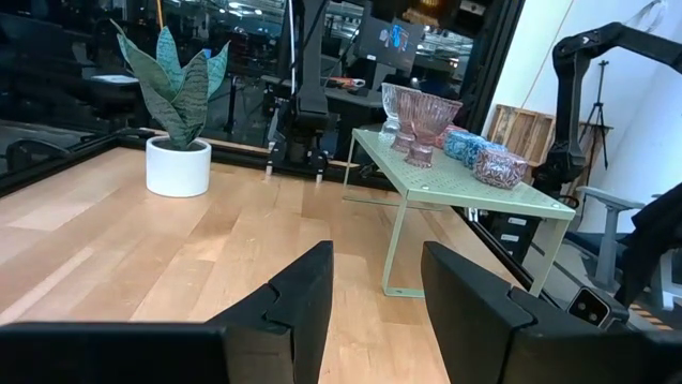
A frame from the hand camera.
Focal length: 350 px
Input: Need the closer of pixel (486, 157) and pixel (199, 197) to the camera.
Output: pixel (486, 157)
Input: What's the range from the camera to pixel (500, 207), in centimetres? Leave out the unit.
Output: 38.6
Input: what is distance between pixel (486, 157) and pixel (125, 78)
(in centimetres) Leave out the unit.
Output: 200.0
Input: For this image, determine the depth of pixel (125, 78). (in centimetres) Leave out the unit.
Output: 183.3
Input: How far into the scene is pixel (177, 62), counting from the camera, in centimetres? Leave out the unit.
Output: 52.9
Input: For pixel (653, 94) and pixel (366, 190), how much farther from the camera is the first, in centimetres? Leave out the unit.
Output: 227.6
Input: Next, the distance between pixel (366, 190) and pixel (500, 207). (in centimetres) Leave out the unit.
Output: 39.5
